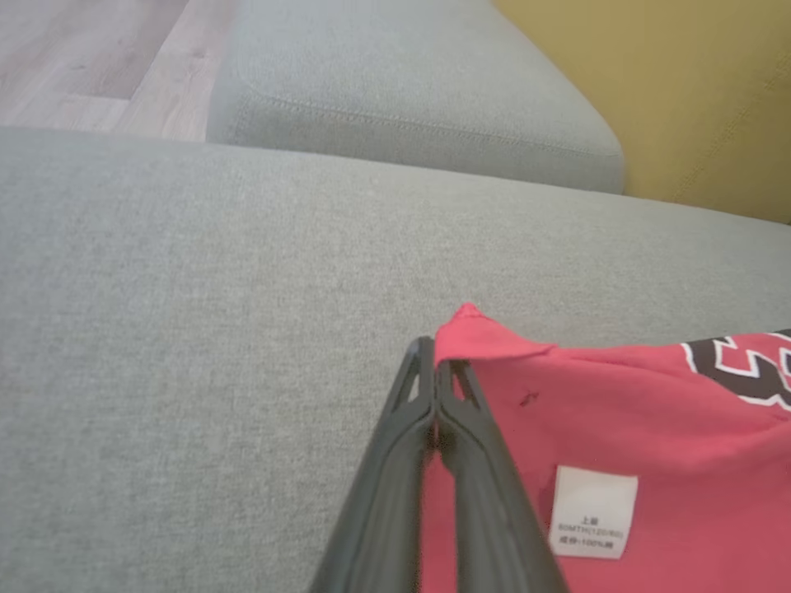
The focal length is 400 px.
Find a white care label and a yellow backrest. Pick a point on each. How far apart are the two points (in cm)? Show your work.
White care label: pixel (596, 495), depth ≈ 13.4 cm
Yellow backrest: pixel (746, 91), depth ≈ 48.6 cm
Difference in the image plane ≈ 48.0 cm
Depth difference = 48.6 − 13.4 = 35.2 cm
Straight-line distance = √(difference in the image plane² + depth difference²) = √(48.0² + 35.2²) = 59.5 cm
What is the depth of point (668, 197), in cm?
59.8
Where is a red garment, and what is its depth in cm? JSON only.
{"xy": [786, 472], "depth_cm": 14.3}
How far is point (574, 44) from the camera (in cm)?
75.4
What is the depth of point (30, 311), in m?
0.155
